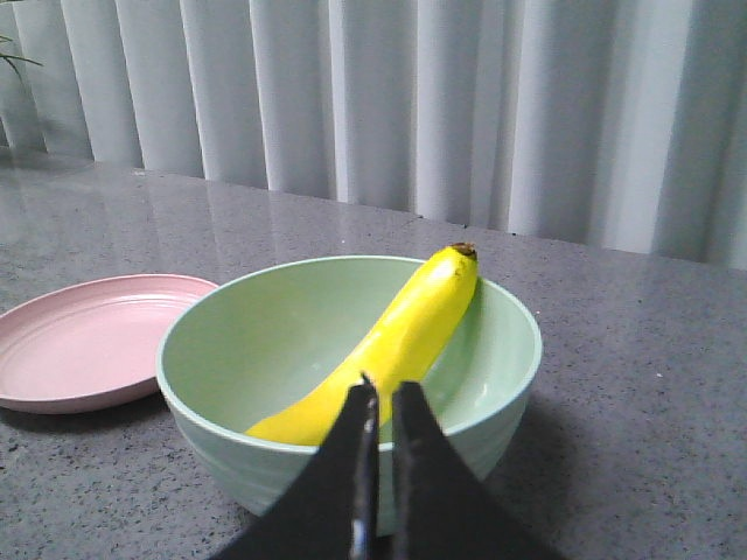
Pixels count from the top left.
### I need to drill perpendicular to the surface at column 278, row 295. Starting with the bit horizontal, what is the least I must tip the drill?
around 22°

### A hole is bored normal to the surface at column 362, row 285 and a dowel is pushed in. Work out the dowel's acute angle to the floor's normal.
around 68°

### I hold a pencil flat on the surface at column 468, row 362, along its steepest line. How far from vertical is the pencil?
around 29°

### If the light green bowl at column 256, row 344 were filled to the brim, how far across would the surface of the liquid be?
around 18.2 centimeters

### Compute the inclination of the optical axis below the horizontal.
around 24°

